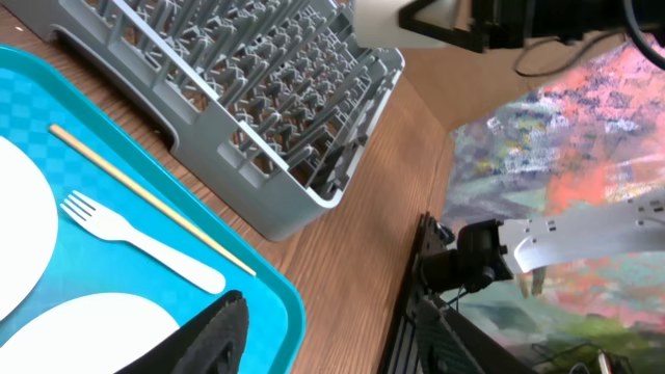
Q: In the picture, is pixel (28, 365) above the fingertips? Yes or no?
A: No.
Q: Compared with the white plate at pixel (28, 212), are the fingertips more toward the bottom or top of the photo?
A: Bottom.
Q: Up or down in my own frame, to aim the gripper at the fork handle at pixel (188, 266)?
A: Down.
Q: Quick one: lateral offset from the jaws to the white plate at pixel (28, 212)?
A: Left by 232 millimetres.
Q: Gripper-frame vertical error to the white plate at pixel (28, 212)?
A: Down by 56 millimetres.
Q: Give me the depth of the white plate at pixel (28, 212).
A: 254 millimetres.
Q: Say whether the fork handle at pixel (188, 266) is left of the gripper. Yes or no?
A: Yes.
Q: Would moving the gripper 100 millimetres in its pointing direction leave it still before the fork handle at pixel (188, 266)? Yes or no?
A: Yes.
